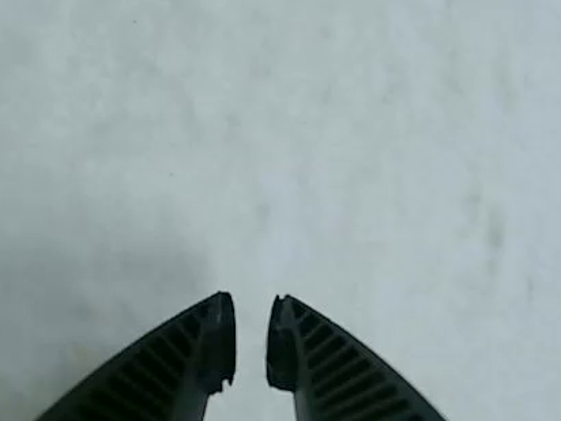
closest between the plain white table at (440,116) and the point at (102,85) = The point at (102,85)
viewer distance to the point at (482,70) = 22 cm
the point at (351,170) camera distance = 20 cm
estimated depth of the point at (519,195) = 23 cm
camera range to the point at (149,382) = 10 cm
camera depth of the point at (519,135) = 23 cm
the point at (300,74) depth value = 20 cm
